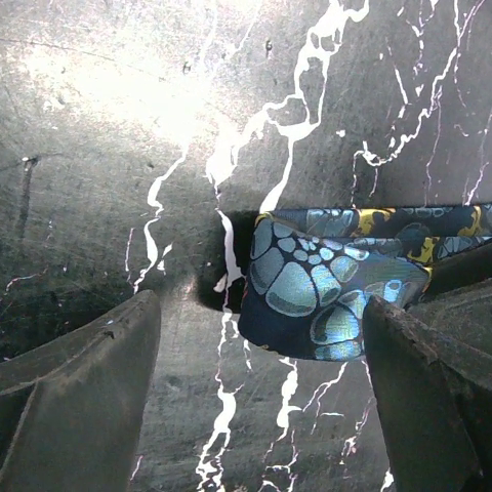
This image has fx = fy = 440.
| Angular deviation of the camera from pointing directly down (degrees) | 32 |
